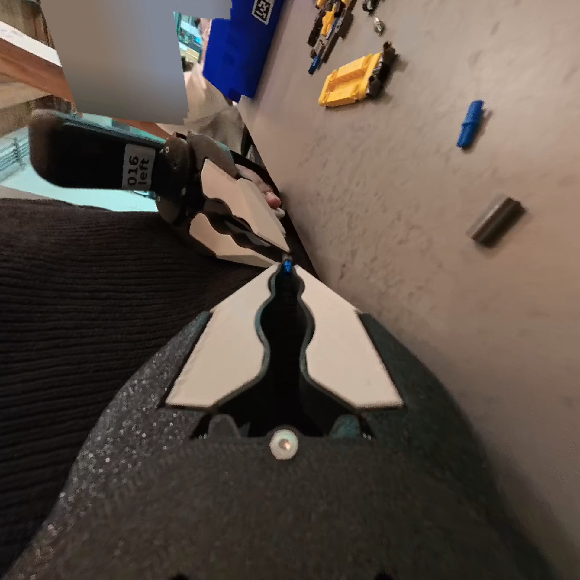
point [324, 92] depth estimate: 208 millimetres.
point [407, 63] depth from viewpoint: 139 millimetres.
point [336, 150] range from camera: 190 millimetres.
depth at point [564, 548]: 62 millimetres.
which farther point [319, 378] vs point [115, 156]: Point [115, 156].
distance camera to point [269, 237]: 163 millimetres.
